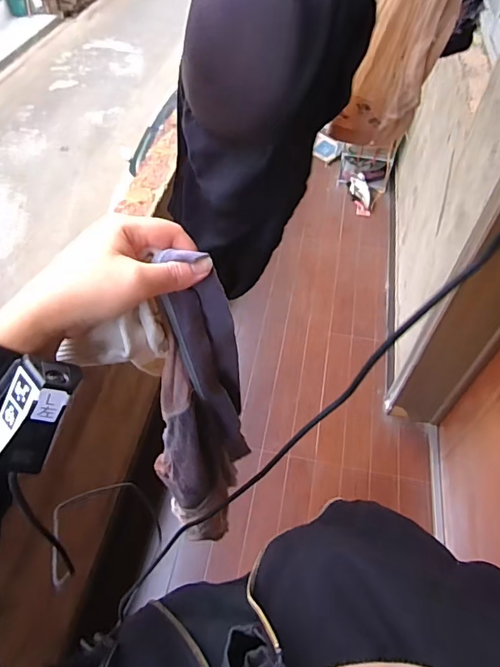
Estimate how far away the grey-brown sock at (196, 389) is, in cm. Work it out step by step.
Edge pixels: (213, 269), (209, 539)
Physical size ≈ 25.7 cm
Apparent size = √((213 - 209)² + (539 - 269)²) = 270 px
Focal length ≈ 450 px
Depth = focal length × physical size / apparent size = 450 × 25.7 / 270 = 42.8 cm
